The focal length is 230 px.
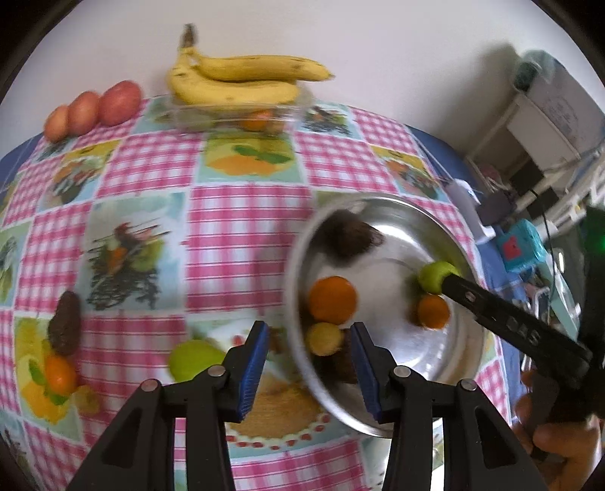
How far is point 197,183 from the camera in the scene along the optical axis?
210 mm

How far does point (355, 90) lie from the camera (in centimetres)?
35.1

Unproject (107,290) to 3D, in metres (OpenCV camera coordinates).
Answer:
(-0.178, 0.022, 0.150)

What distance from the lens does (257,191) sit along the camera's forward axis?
22.4 centimetres

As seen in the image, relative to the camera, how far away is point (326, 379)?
163 millimetres

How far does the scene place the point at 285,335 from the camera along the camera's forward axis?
182mm

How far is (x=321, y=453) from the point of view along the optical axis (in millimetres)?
146

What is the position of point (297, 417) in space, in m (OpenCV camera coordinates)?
(-0.007, 0.121, 0.156)

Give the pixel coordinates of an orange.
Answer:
[59,374]

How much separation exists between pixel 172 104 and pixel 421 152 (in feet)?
1.406

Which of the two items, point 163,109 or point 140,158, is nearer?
point 140,158

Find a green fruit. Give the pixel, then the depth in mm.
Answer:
(193,359), 127 mm

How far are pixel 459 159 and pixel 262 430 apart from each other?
662mm

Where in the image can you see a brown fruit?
[65,327]

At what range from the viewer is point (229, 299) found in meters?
0.182

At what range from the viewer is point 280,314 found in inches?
7.42

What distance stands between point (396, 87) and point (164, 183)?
0.455 meters

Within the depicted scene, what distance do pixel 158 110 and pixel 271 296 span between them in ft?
1.163

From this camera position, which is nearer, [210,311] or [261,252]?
[210,311]

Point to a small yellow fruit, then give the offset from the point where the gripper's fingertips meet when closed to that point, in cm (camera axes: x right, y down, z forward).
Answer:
(323,339), offset (1.3, 1.8, 2.9)

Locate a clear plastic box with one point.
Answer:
(242, 113)

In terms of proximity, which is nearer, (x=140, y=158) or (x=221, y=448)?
(x=221, y=448)
